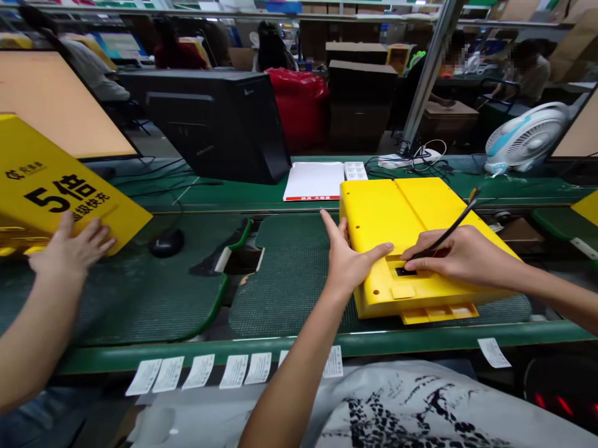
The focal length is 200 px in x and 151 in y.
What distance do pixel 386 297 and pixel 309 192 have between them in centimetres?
49.0

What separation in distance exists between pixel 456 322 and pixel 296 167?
799 millimetres

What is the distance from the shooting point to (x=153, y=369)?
367 mm

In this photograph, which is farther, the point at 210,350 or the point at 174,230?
the point at 174,230

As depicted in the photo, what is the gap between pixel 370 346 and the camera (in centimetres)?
31.7

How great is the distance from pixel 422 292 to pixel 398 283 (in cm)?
3.0

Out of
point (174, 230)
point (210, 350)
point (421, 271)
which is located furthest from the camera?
point (174, 230)

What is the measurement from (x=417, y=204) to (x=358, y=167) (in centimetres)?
45.7

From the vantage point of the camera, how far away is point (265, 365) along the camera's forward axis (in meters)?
0.329

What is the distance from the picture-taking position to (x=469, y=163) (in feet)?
2.432

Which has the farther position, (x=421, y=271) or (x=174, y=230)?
(x=174, y=230)

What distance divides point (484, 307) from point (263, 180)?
0.738 meters

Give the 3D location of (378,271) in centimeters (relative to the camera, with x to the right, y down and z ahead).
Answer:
(10.5, 8.4, 24.8)

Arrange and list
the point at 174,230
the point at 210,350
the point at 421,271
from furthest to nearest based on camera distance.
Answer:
the point at 174,230 → the point at 210,350 → the point at 421,271

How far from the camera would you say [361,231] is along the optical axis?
0.311 meters

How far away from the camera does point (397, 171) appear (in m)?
0.718

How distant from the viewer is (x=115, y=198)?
60.2 cm

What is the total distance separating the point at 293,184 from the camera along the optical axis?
2.263ft

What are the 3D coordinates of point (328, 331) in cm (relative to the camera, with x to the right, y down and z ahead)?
(3.7, 17.2, 24.0)

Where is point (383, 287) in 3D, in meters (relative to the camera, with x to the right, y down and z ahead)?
(0.103, 0.103, 0.230)

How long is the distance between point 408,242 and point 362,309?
0.566 ft

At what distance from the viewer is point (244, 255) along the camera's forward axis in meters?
0.726
